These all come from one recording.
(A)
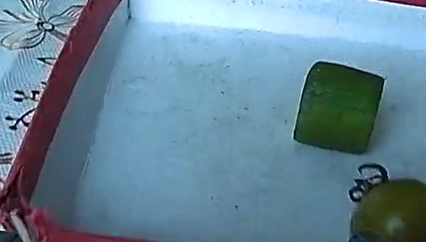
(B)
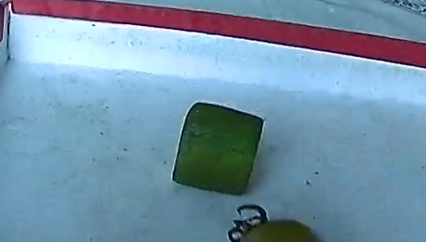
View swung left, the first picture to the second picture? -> no
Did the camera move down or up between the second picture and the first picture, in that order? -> down
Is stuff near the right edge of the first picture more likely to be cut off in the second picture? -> no
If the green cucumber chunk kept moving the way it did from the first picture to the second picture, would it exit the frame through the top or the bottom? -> the bottom
